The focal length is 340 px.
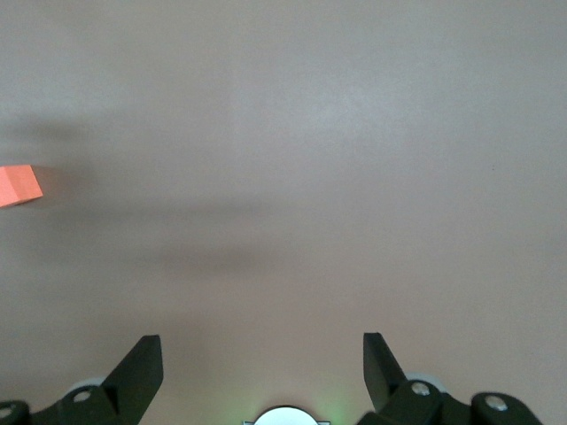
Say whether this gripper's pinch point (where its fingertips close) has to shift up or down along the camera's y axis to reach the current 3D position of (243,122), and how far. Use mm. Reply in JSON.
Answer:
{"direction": "up", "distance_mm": 223}

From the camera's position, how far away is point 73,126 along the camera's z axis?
618 mm

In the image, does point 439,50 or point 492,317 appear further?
point 492,317

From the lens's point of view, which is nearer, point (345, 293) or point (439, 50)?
point (439, 50)

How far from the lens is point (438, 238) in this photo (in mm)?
648

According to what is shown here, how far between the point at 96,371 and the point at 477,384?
0.798m

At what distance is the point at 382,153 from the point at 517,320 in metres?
0.436

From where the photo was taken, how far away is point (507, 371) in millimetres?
700

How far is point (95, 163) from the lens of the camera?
2.070 feet

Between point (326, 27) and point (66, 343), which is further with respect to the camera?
point (66, 343)

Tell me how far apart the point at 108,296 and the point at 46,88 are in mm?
403

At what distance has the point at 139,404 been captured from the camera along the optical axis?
128mm

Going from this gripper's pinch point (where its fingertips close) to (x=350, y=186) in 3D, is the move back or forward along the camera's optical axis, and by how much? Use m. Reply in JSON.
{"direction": "forward", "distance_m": 0.467}

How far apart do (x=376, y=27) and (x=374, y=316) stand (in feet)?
1.747

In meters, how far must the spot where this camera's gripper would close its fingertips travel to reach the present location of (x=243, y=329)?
0.560

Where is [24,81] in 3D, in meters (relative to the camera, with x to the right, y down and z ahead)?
(-0.464, -0.235, 0.603)

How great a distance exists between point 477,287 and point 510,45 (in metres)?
0.440

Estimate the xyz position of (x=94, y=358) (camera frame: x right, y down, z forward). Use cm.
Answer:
(-39.9, 30.1, 70.8)

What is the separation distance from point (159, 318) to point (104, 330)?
0.118 m

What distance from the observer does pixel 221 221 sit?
648 mm

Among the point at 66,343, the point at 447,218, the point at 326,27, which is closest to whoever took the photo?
the point at 326,27

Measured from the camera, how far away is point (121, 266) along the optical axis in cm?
66.9

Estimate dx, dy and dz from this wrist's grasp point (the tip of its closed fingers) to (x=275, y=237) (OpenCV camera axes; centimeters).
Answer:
(-0.9, -1.4, 48.9)

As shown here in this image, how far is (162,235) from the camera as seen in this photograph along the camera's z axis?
2.151 ft

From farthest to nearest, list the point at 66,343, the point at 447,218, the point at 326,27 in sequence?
the point at 66,343 → the point at 447,218 → the point at 326,27

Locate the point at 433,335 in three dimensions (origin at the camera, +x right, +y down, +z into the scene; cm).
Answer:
(29.8, 24.5, 68.6)

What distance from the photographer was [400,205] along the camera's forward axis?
0.637m
